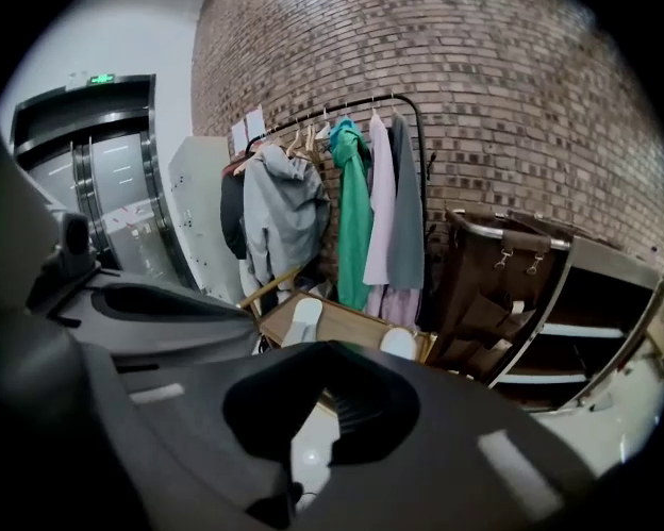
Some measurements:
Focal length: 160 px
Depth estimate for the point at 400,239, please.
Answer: ~467 millimeters
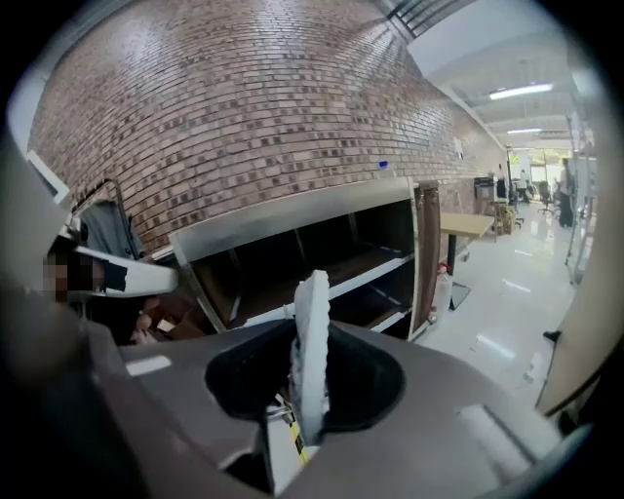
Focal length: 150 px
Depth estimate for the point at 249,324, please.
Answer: ~392 millimeters
